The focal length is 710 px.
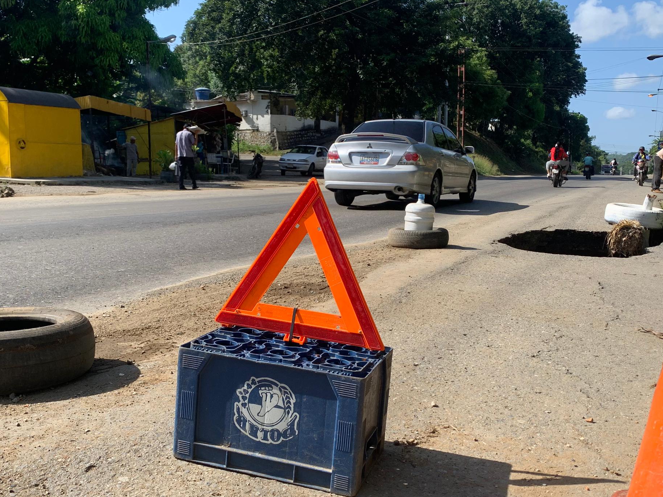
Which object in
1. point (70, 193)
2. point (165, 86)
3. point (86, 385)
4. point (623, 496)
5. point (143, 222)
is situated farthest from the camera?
point (165, 86)

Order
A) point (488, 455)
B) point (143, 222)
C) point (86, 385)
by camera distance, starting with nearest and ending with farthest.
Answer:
1. point (488, 455)
2. point (86, 385)
3. point (143, 222)

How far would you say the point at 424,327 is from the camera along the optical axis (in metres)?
5.28

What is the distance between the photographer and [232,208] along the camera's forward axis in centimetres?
1465

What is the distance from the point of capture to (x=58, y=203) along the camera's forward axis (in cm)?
1516

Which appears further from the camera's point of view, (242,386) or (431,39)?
(431,39)

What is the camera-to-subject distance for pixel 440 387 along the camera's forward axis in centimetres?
403

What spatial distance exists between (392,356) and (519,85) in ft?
209

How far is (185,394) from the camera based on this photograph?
286cm

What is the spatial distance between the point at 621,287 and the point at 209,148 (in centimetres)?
2709

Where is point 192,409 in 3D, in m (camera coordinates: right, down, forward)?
(-0.57, 0.66, 2.85)

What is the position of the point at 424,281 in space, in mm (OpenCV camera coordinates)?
(916, 326, 6990)

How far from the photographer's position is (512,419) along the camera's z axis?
3612 mm

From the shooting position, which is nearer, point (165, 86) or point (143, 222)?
point (143, 222)

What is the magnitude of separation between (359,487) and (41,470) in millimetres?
1274

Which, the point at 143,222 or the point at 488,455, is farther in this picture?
the point at 143,222

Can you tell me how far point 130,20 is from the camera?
30.0m

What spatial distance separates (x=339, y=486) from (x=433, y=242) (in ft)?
21.7

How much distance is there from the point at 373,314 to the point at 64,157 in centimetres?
1985

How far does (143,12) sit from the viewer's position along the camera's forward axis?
30.8m

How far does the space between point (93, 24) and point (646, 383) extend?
2823 cm

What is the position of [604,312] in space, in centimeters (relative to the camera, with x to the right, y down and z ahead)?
(231, 54, 601)

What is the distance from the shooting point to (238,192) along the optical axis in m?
20.8
